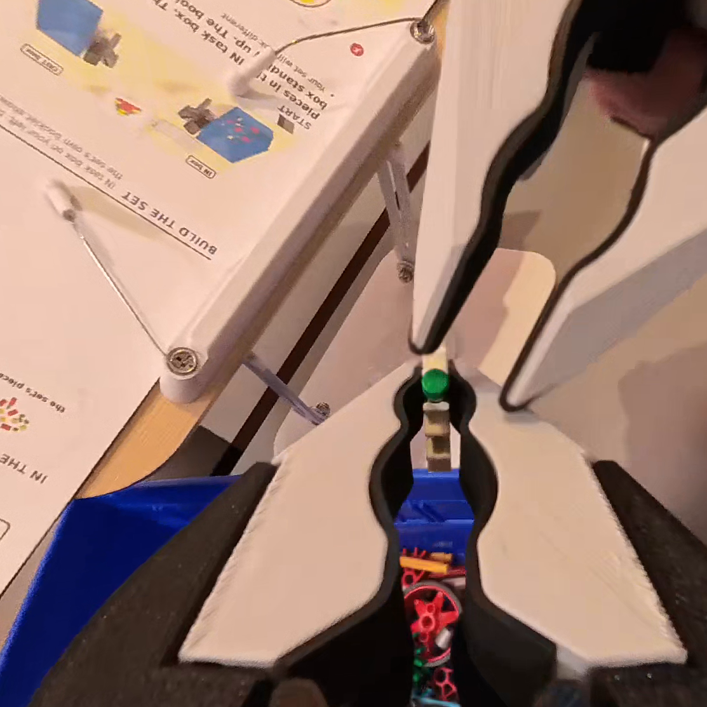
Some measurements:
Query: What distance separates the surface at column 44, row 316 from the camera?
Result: roughly 23.7 centimeters
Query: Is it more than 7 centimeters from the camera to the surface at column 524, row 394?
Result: yep
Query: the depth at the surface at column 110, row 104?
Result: roughly 25.9 centimeters
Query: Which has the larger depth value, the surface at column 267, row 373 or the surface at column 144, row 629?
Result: the surface at column 267, row 373
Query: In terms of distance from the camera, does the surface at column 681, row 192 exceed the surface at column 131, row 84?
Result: nope
